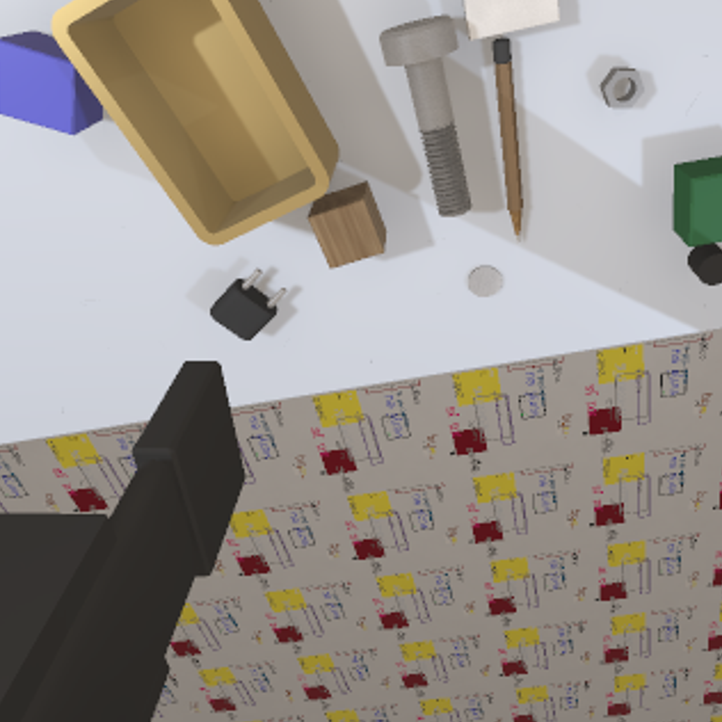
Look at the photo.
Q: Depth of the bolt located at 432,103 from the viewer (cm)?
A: 30.6 cm, roughly.
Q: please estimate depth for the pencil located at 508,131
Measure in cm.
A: 32.9 cm.
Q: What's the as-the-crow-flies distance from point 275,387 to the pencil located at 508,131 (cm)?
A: That's roughly 23.6 cm.
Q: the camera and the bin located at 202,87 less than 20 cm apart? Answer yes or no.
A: No
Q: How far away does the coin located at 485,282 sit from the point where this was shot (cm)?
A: It's 39.0 cm away.
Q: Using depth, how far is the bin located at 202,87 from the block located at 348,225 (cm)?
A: roughly 10.6 cm
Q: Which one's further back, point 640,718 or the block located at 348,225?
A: Point 640,718 is more distant.
